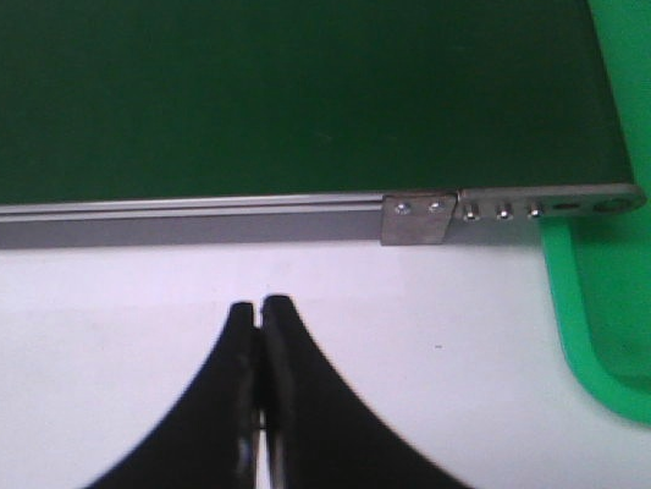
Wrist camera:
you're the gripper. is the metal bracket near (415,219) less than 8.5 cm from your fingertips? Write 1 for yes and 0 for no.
0
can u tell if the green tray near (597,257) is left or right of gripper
right
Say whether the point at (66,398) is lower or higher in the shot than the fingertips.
lower
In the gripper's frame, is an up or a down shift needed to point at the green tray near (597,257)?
down
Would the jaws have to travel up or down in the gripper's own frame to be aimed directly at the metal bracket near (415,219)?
down
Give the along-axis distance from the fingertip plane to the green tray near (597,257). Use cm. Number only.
19.1
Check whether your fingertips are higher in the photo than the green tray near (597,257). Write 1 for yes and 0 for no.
0
